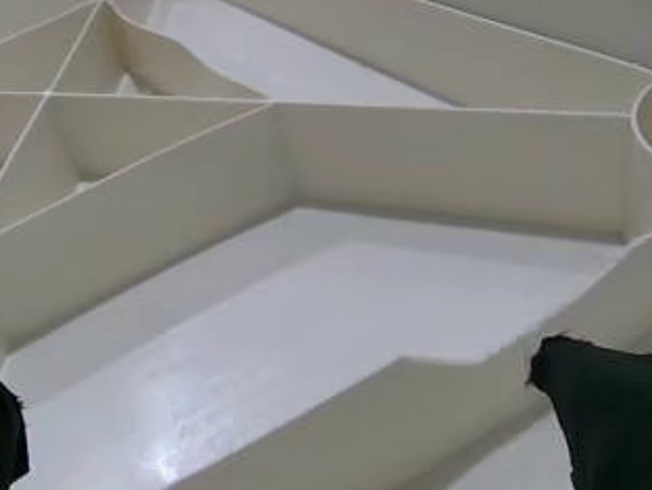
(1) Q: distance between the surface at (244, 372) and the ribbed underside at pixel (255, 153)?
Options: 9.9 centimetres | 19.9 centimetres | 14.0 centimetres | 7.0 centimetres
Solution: 7.0 centimetres
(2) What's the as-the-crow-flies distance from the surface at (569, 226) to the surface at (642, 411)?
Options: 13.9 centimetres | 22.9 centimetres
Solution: 13.9 centimetres
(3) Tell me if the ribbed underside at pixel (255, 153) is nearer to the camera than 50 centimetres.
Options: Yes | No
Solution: Yes
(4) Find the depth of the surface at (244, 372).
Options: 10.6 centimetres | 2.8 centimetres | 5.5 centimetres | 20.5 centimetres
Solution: 20.5 centimetres
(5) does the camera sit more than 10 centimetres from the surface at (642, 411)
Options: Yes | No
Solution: No
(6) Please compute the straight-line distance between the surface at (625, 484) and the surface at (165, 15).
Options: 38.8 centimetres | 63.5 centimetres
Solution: 38.8 centimetres
